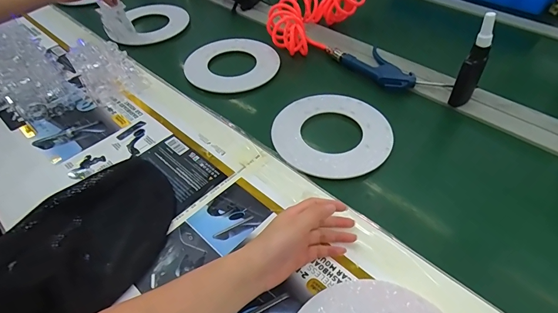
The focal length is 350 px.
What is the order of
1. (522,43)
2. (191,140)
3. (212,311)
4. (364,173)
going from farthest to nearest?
(522,43)
(191,140)
(364,173)
(212,311)

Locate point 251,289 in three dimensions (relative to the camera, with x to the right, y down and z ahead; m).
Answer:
(-0.028, 0.136, 0.358)

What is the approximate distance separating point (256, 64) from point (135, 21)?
393 millimetres

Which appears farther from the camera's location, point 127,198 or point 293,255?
point 127,198

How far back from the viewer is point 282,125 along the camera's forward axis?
0.598 m

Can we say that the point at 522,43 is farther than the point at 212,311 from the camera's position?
Yes

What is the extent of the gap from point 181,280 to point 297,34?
570mm

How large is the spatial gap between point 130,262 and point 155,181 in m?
0.114

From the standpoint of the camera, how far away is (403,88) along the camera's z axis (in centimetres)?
65.2

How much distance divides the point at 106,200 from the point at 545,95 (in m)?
1.074

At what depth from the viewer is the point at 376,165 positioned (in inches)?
21.10

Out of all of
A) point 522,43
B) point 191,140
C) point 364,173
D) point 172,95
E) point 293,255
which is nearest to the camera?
point 293,255

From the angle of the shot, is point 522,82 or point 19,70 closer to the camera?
point 19,70

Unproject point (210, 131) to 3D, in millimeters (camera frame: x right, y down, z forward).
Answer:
(-117, -43, 604)

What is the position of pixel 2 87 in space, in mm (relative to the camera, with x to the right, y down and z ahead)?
(-488, -122, 622)

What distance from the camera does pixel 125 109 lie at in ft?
2.162

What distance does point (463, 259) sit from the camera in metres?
0.503

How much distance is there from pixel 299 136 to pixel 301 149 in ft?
0.090

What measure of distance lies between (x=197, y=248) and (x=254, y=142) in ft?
0.649

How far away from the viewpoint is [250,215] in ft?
1.574

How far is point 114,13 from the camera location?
2.573 feet

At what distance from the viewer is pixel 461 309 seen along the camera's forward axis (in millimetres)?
388

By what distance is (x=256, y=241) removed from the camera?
1.208 ft
